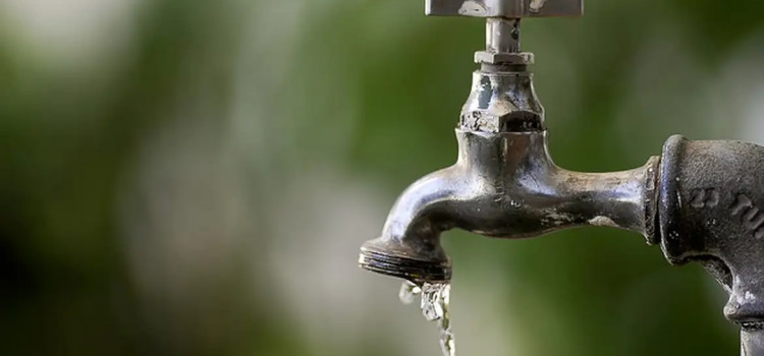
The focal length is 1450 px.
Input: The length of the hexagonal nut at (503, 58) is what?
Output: The maximum extent of the hexagonal nut at (503, 58) is roughly 1.7 cm.
